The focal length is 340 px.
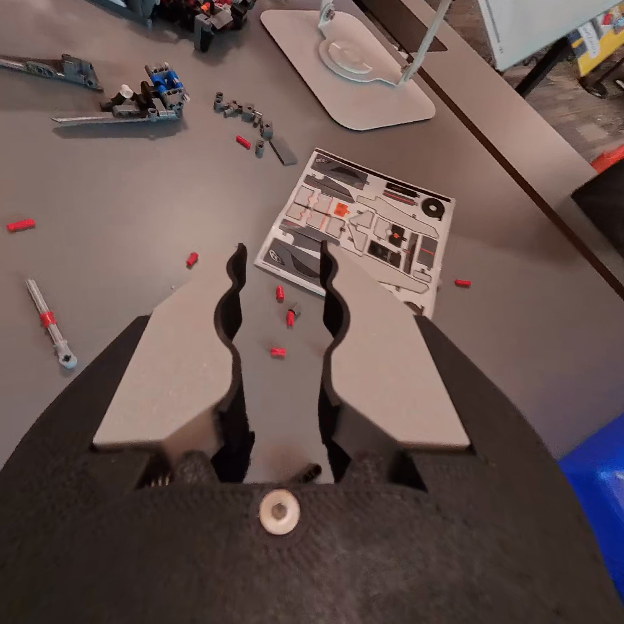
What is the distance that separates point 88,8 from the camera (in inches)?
12.01

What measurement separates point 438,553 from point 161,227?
0.256 meters

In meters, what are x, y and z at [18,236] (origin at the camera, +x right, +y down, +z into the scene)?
(-0.200, -0.052, 0.208)

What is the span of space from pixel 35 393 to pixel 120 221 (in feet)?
0.416

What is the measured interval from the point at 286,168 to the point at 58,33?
25.8cm

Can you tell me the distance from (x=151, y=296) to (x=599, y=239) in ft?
1.659

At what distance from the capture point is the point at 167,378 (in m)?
0.074

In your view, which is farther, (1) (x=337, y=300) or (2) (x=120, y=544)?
(1) (x=337, y=300)

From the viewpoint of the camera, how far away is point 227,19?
326 mm

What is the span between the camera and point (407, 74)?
1.327 feet

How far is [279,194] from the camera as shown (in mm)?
297

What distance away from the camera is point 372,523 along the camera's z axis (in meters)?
0.053

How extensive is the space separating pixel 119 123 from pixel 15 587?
329 millimetres

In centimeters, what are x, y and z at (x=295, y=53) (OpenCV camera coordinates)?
(-2.2, -32.0, 38.4)

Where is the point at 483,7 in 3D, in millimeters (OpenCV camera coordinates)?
(129, -232, 244)

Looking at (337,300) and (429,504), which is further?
(337,300)

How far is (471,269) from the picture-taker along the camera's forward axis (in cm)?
34.0

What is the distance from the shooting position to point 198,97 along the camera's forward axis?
309 mm

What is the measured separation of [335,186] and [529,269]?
221 millimetres

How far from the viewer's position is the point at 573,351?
34.0 centimetres
